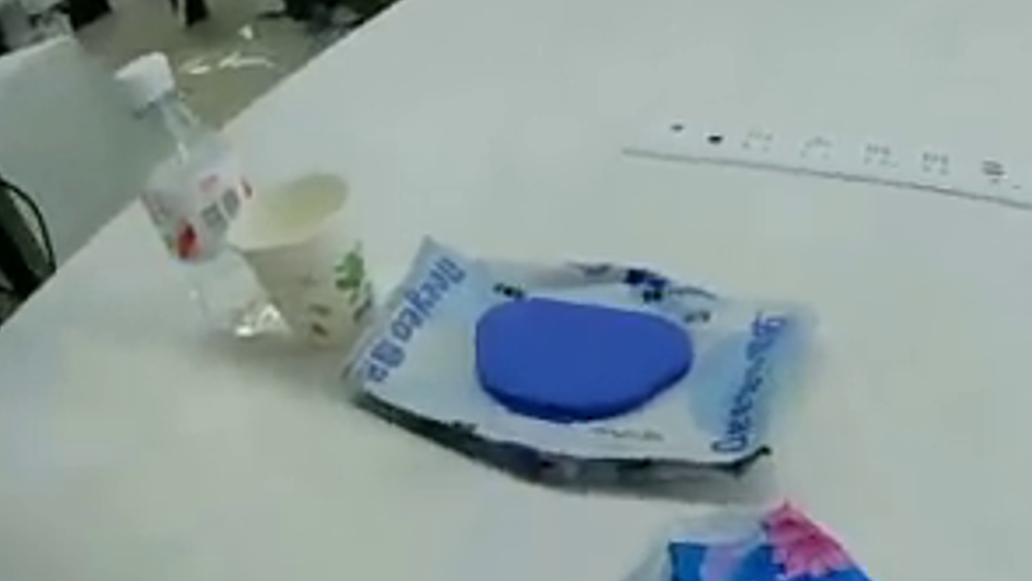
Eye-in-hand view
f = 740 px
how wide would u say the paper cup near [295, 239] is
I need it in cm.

approx. 5.6 cm

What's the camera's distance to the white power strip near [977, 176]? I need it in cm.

approx. 41.7 cm

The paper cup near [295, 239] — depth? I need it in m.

approx. 0.354 m

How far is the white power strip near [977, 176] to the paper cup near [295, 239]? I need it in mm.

approx. 416 mm

